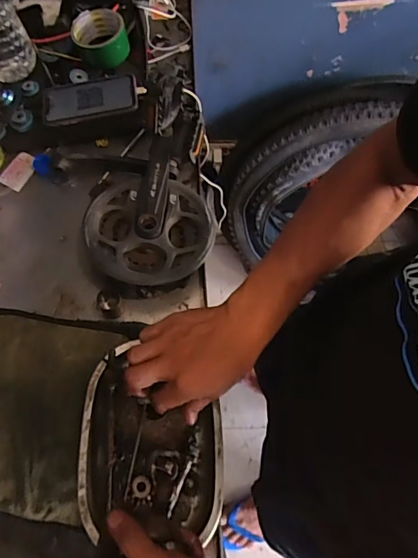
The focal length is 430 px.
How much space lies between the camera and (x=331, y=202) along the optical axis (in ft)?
1.46

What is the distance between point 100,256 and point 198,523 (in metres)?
0.32

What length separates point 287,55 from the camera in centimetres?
103.1

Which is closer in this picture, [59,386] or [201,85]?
[59,386]

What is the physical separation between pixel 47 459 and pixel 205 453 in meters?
0.18

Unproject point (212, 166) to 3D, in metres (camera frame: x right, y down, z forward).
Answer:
(0.007, -0.359, 1.333)

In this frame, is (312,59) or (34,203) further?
(312,59)

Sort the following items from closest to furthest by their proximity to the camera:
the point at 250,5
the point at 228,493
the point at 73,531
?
the point at 73,531 < the point at 250,5 < the point at 228,493

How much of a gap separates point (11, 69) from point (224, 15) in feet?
1.61

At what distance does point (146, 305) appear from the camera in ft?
1.94

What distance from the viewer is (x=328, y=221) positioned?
1.452ft

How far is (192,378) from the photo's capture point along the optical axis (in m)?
0.43

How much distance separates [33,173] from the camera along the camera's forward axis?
65.2 cm

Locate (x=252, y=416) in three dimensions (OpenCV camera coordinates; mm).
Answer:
(123, 412, 1407)

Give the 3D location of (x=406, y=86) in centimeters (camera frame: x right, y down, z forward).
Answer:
(49.6, -49.3, 110.4)

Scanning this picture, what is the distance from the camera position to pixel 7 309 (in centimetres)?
57.1

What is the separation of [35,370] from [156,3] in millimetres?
739

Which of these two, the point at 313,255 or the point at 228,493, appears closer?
the point at 313,255

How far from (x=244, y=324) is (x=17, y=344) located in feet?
1.01

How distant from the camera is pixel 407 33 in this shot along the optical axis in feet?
3.33

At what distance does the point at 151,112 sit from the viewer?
0.57 metres

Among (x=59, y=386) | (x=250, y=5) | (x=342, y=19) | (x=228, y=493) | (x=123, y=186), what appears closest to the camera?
(x=59, y=386)

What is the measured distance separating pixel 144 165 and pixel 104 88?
151 millimetres
